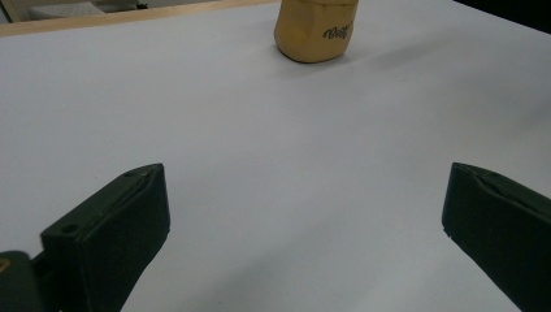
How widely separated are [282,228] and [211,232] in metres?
0.039

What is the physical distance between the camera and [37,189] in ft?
0.530

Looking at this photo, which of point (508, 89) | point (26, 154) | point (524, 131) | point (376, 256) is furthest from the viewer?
point (508, 89)

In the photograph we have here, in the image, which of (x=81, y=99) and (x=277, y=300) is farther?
(x=81, y=99)

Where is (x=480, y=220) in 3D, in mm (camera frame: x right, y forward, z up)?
(56, 77, -18)

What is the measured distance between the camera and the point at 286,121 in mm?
229

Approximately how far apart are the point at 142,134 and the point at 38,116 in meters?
0.079

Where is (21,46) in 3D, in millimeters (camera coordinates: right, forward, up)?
(-246, 271, 107)

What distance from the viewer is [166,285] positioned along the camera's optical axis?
0.431ft

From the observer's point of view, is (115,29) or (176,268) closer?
(176,268)

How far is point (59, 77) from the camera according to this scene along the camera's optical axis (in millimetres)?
241

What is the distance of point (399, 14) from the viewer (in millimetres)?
452

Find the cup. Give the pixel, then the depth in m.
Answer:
(315, 30), 0.274 m

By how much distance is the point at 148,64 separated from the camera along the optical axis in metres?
0.271

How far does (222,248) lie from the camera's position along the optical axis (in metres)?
0.147

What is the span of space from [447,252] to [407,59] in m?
0.254

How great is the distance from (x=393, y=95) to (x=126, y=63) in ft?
0.847

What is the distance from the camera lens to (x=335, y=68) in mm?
302
